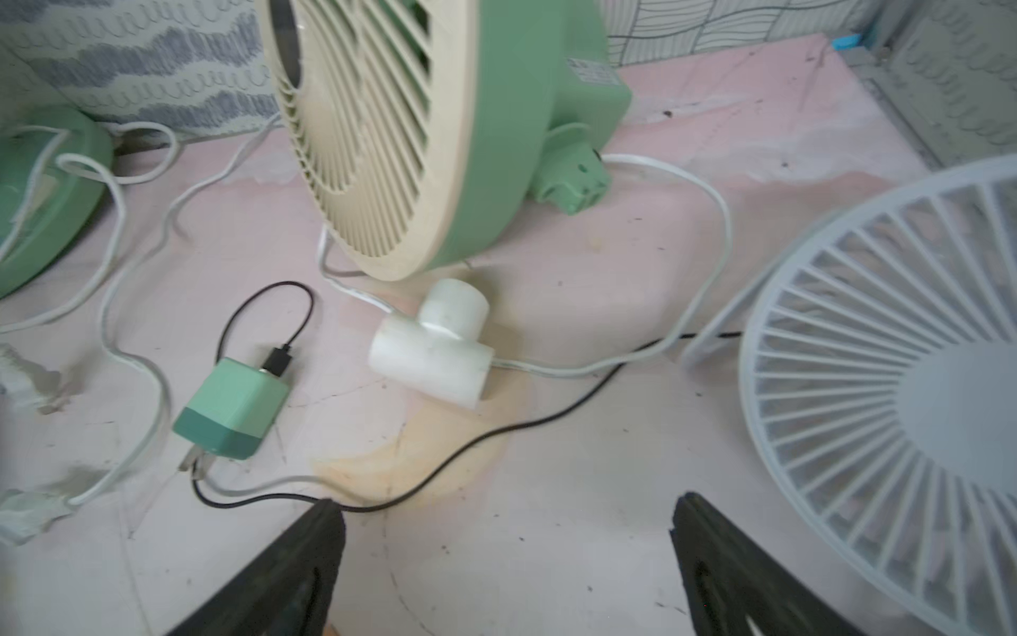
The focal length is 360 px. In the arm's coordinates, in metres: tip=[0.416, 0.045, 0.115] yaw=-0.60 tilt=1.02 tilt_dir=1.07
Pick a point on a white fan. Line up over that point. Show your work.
White fan: pixel (907, 396)
Spot straight below the gripper: (533, 531)
Gap right in the image ≈ 0.128 m
Gap up in the image ≈ 0.034 m
Image right, in the arm's axes = (cos(yaw), sin(yaw)) = (cos(-0.60), sin(-0.60)) = (0.825, -0.565)
Image up, in the arm's axes = (-sin(yaw), cos(yaw)) = (0.565, 0.825)
Move = gap right · image right + gap up · image up = 0.128 · (0.825, -0.565) + 0.034 · (0.565, 0.825) = (0.125, -0.044) m
Target = tip + move = (0.416, 0.045) + (0.125, -0.044) = (0.541, 0.001) m
Distance to move = √(0.125² + (-0.044)²) = 0.133 m
Lined up already (within 0.02 m)? 0.133 ≥ 0.02, so no
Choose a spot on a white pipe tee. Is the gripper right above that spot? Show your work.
White pipe tee: pixel (435, 341)
Spot straight below the gripper: (533, 531)
Gap right in the image ≈ -0.045 m
Gap up in the image ≈ 0.078 m
Image right, in the arm's axes = (cos(yaw), sin(yaw)) = (cos(-0.60), sin(-0.60)) = (0.825, -0.565)
Image up, in the arm's axes = (-sin(yaw), cos(yaw)) = (0.565, 0.825)
Move = gap right · image right + gap up · image up = -0.045 · (0.825, -0.565) + 0.078 · (0.565, 0.825) = (0.007, 0.090) m
Target = tip + move = (0.416, 0.045) + (0.007, 0.090) = (0.423, 0.135) m
Distance to move = √(0.007² + 0.090²) = 0.090 m
Lined up (within 0.02 m)? 0.090 ≥ 0.02, so no
